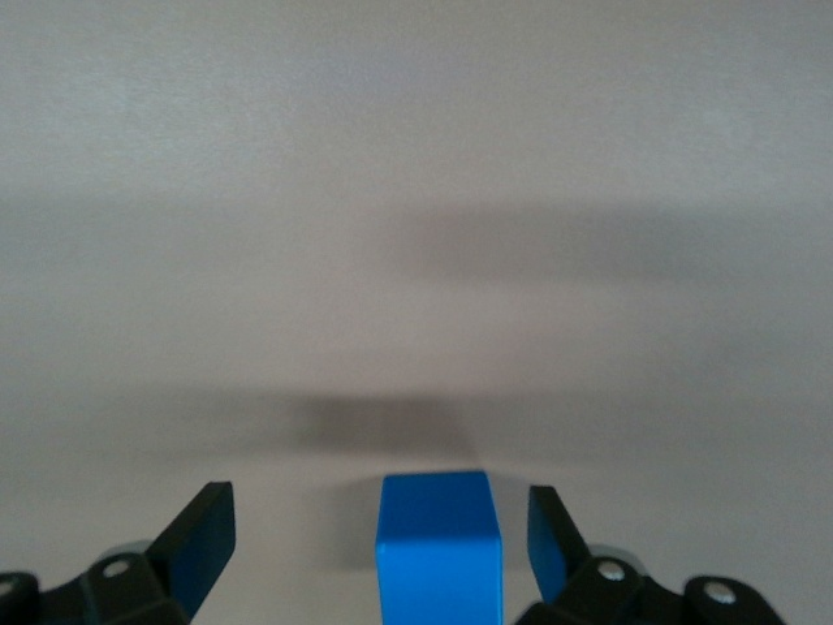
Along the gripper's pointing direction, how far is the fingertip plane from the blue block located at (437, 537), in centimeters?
3.0cm
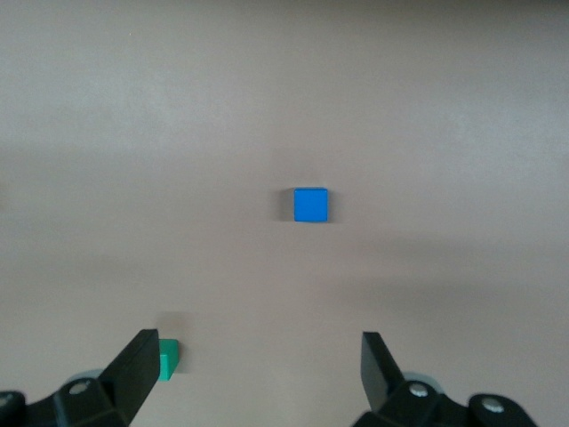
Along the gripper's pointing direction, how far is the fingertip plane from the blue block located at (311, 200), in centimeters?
36.1cm
